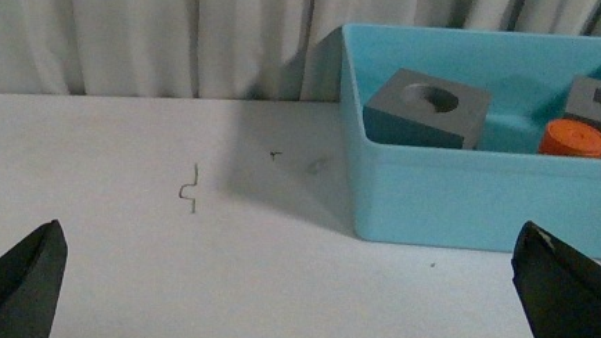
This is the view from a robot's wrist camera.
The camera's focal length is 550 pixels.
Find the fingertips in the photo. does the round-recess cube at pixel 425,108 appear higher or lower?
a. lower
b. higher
b. higher
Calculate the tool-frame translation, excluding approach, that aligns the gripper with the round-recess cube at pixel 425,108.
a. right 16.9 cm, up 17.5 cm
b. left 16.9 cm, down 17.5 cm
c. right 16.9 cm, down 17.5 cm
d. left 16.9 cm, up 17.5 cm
c. right 16.9 cm, down 17.5 cm
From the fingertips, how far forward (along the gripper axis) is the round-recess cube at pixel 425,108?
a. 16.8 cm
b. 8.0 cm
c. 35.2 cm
c. 35.2 cm
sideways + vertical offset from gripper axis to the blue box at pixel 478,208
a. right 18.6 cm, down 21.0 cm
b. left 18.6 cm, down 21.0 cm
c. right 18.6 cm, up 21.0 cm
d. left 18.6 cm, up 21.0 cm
a. right 18.6 cm, down 21.0 cm
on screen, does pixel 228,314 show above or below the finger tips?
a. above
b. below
b. below
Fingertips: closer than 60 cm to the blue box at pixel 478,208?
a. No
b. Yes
b. Yes
